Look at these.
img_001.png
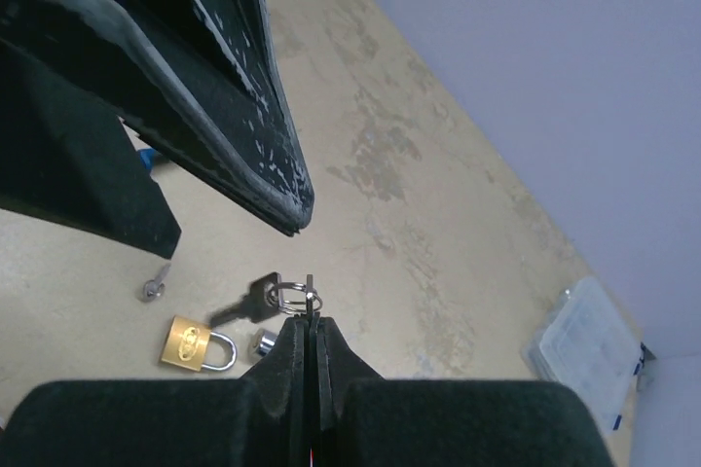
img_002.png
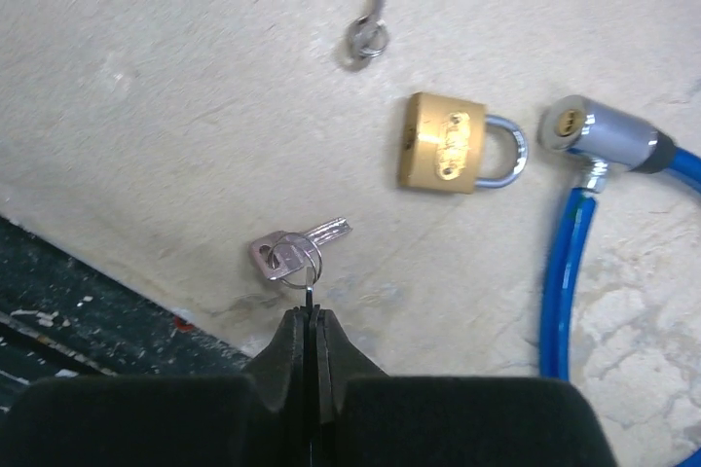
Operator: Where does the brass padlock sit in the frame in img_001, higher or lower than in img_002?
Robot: lower
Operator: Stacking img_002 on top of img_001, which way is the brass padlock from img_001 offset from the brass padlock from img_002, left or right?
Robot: left
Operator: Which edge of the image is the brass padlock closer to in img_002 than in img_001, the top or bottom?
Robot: top
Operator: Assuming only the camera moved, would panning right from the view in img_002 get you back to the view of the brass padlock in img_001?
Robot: yes
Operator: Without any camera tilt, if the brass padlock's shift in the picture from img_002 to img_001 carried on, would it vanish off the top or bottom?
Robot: bottom
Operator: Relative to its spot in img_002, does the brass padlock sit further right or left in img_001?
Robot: left
